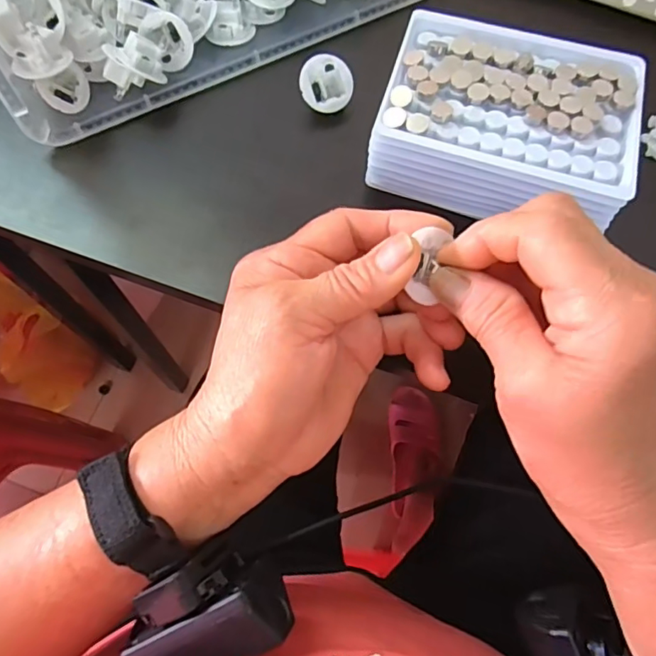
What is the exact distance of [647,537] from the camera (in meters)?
0.193

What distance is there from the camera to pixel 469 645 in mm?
296

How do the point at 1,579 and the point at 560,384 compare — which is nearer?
the point at 560,384

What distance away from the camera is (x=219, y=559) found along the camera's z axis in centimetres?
23.0

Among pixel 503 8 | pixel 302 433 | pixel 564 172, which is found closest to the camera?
pixel 302 433

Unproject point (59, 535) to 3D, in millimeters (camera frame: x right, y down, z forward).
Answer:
(-114, 88, 226)

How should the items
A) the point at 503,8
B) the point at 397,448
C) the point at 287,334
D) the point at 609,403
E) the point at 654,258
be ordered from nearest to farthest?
the point at 609,403 → the point at 287,334 → the point at 654,258 → the point at 503,8 → the point at 397,448

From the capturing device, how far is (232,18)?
34.0 centimetres

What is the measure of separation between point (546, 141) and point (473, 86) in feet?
0.155

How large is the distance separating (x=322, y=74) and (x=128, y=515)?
26.8cm

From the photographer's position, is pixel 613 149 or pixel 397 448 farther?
pixel 397 448

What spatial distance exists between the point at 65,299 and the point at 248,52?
1.945 feet

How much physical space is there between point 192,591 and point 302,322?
118 millimetres

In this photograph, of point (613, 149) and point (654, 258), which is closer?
point (613, 149)

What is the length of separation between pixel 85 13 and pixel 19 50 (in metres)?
0.053

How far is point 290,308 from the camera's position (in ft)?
0.675

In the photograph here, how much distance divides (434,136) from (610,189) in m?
0.090

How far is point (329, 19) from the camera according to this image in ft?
1.182

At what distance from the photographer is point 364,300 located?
0.215 m

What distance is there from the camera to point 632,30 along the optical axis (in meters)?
0.402

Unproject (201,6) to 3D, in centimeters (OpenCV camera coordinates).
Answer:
(-8.1, -20.5, 33.4)

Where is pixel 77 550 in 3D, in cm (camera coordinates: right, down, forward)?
(-10.5, 9.3, 22.2)

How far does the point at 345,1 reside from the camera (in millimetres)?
363
